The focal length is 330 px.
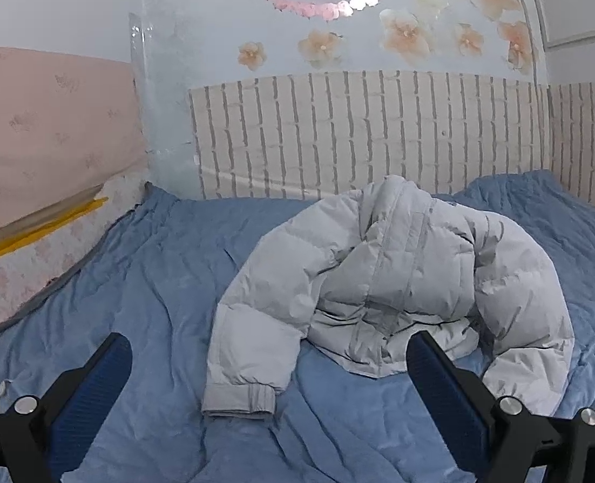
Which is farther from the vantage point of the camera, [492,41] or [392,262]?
[492,41]

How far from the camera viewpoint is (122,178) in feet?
4.820

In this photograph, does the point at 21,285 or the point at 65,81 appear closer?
the point at 21,285

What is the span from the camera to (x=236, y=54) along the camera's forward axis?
159.0cm

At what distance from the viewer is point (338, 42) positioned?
153.1 cm

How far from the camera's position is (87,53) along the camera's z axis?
1123 millimetres

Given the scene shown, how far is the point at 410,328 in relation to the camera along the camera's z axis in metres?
0.658

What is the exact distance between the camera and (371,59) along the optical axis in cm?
155.0

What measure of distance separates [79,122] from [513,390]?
1.627m

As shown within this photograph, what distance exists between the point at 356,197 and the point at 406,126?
108.4 centimetres

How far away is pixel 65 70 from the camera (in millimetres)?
995

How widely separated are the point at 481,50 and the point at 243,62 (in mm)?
1343

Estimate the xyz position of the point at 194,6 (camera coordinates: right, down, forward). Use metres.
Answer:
(-0.545, -1.336, 1.495)

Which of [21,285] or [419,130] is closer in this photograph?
[21,285]

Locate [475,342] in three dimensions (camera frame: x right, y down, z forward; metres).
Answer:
(0.408, 0.222, 0.659)

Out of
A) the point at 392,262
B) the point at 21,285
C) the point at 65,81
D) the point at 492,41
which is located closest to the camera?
the point at 392,262

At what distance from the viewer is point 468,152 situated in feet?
5.491

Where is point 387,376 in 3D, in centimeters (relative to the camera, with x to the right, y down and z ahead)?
(18.3, 26.5, 61.6)

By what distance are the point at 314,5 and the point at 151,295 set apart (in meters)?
1.612

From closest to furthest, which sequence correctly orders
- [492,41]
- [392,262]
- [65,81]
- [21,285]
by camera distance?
1. [392,262]
2. [21,285]
3. [65,81]
4. [492,41]

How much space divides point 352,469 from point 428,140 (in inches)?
65.46

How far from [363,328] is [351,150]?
1237 mm

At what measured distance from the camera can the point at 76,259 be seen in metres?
1.115
